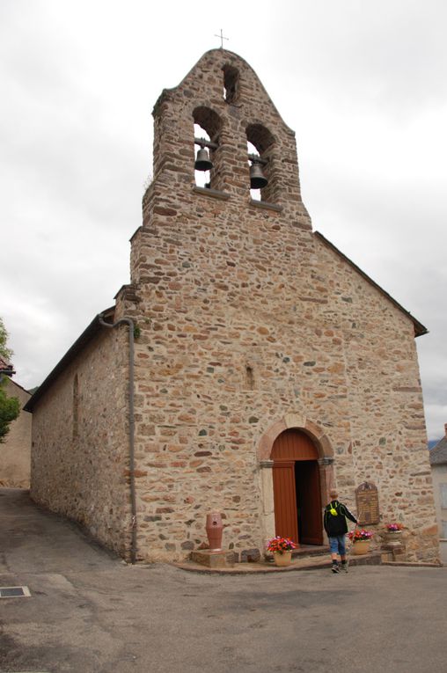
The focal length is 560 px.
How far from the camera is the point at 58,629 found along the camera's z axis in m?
5.72

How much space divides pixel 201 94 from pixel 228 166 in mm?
1788

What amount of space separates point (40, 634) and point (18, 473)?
69.9ft

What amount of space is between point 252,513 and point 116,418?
3.19 metres

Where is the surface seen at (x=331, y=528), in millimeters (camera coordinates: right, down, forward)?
(1828, 3253, 9453)

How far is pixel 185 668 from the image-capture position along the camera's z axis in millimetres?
4750

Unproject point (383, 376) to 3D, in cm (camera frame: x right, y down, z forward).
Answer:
(387, 96, 1350)

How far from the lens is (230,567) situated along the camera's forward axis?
9.62m

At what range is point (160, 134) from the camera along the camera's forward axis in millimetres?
12039

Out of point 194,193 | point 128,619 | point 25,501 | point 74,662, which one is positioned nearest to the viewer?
point 74,662

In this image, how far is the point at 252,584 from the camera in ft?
27.9

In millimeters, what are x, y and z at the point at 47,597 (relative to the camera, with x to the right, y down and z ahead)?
(-2206, 3283, 7004)

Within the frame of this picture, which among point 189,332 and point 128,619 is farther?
point 189,332

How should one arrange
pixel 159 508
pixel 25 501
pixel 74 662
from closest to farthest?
pixel 74 662 < pixel 159 508 < pixel 25 501

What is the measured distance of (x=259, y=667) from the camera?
15.7 ft

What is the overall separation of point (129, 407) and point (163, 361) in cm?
113

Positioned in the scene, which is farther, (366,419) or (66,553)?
(366,419)

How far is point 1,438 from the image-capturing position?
45.1ft

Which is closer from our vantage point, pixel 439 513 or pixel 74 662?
pixel 74 662

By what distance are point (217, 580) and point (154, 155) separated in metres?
8.66

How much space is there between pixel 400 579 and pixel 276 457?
142 inches

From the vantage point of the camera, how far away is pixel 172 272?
36.8 feet

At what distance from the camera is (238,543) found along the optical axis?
10.5m
